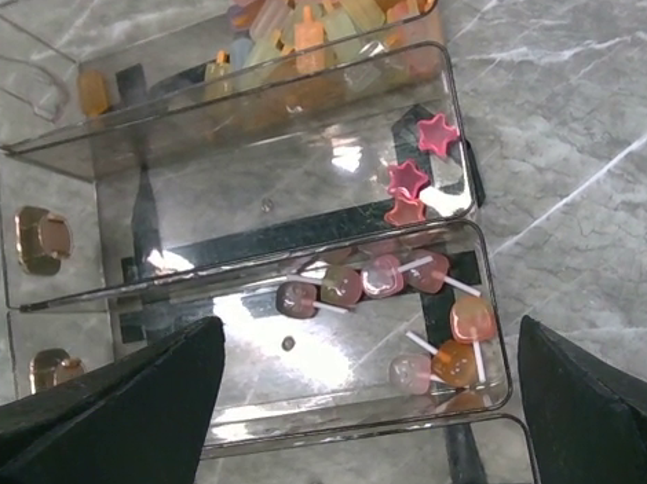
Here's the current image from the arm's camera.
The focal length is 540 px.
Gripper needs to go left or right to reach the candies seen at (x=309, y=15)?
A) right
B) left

B)

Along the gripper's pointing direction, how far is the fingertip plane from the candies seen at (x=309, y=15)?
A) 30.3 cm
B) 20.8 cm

B)

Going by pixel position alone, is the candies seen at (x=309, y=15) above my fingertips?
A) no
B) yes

B)

